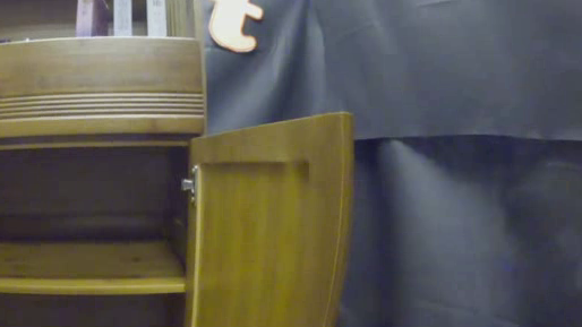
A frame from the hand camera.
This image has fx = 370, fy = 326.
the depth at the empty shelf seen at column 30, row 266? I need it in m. 0.423m
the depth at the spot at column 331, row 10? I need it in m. 1.254m
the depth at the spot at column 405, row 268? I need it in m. 0.885m
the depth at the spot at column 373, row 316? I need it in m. 0.979m
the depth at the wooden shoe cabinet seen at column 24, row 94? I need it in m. 0.360m
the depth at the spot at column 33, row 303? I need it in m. 0.627m
